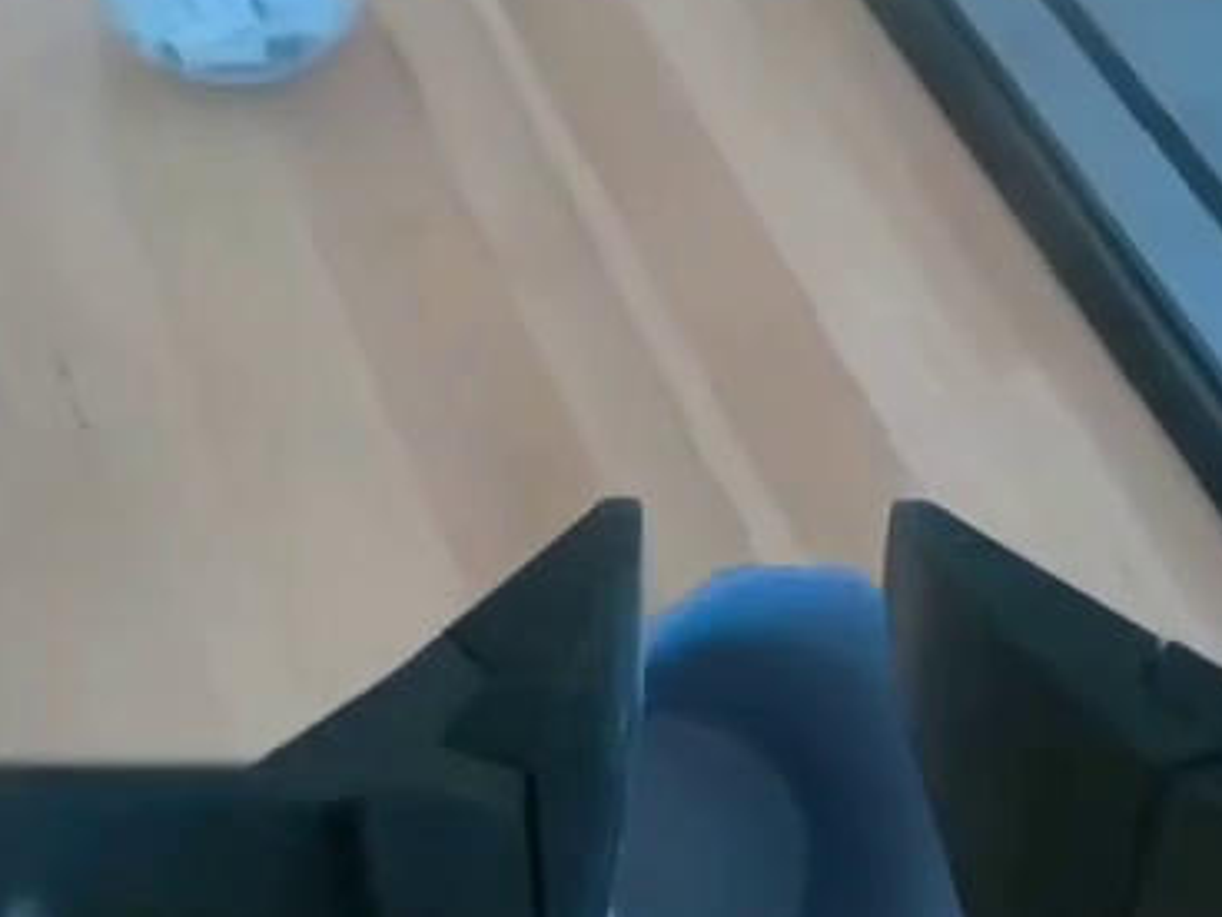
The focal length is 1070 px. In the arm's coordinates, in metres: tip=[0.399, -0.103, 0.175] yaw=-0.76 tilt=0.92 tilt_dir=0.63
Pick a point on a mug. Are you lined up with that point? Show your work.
Mug: pixel (758, 759)
Spot straight below the gripper: (530, 828)
Error right in the image ≈ 0.056 m
Error up in the image ≈ 0.018 m
Image right, in the arm's axes = (cos(yaw), sin(yaw)) = (cos(-0.76), sin(-0.76)) = (0.725, -0.689)
Image up, in the arm's axes = (-sin(yaw), cos(yaw)) = (0.689, 0.725)
Move = error right × image right + error up × image up = 0.056 × (0.725, -0.689) + 0.018 × (0.689, 0.725) = (0.053, -0.026) m
Target = tip + move = (0.399, -0.103) + (0.053, -0.026) = (0.452, -0.129) m
Length of the move = √(0.053² + (-0.026)²) = 0.059 m
Lined up (within 0.02 m)? 0.059 ≥ 0.02, so no
